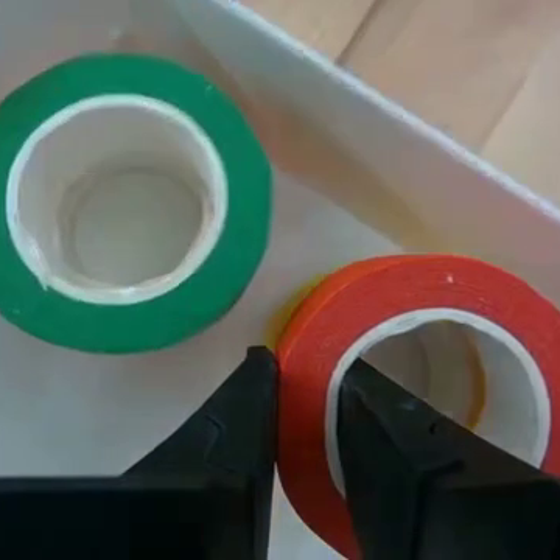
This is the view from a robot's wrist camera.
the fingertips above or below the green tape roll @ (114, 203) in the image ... below
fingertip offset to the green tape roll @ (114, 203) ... 5.1 cm to the left, 2.8 cm up, 4.7 cm forward
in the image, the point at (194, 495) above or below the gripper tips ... below
